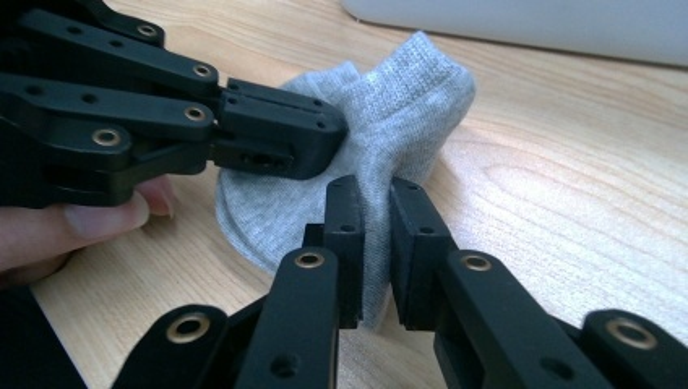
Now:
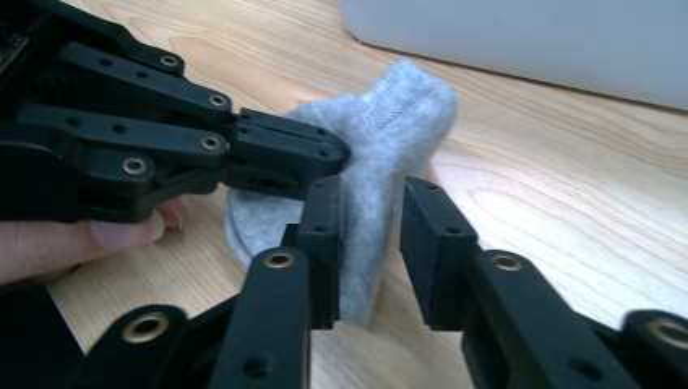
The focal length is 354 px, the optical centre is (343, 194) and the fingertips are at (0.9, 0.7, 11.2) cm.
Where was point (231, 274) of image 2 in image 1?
[228, 268]
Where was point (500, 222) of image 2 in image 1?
[519, 200]
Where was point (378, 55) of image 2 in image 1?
[378, 33]
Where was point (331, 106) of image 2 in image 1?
[329, 77]
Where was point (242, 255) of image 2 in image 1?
[236, 241]
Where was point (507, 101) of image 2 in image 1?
[519, 72]
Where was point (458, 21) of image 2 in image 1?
out of view
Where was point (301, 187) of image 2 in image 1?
[297, 162]
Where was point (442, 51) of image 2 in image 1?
[447, 23]
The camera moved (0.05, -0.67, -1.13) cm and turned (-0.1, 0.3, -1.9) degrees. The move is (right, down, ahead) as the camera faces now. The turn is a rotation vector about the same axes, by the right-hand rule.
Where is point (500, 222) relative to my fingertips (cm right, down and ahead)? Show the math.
Match in image 1: (519, 200)
Lens distortion: small
Without the rotation = (519, 200) rotated by (0.1, -0.3, 1.9) degrees = (516, 205)
Parallax in y = 205 - 222 = -17 px
Pixels from centre = 205 - 194 = 11 px
Depth = (focal length × move down - pixels from centre × move ahead) / parallax = (354 × (-0.67) - 11 × (-1.13)) / (-17) = (-237.18 - (-12.43)) / (-17) = -224.75 / (-17) = 13.2 cm
Right of the camera = (x - centre x) × depth / focal length = (500 - 343) × 13.2 / 354 = 5.9 cm
Down from the camera = (y - centre y) × depth / focal length = (222 - 194) × 13.2 / 354 = 1.0 cm
Offset = (right, down, depth) - fingertips = (5.9, 1.0, 13.2) - (0.9, 0.7, 11.2) = (5.0, 0.3, 2.0) cm
Between the fingers? no
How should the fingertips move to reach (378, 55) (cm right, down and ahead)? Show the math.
Match in image 1: (378, 33)
Lens distortion: small
Without the rotation = (378, 33) rotated by (0.1, -0.3, 1.9) degrees = (381, 34)
Parallax in y = 34 - 55 = -21 px
Pixels from centre = 34 - 194 = -160 px
Depth = (focal length × move down - pixels from centre × move ahead) / parallax = (354 × (-0.67) - (-160) × (-1.13)) / (-21) = (-237.18 - 180.8) / (-21) = -417.98 / (-21) = 19.9 cm
Right of the camera = (x - centre x) × depth / focal length = (378 - 343) × 19.9 / 354 = 2.0 cm
Down from the camera = (y - centre y) × depth / focal length = (55 - 194) × 19.9 / 354 = -7.8 cm
Offset = (right, down, depth) - fingertips = (2.0, -7.8, 19.9) - (0.9, 0.7, 11.2) = (1.1, -8.5, 8.7) cm
Between the fingers? no
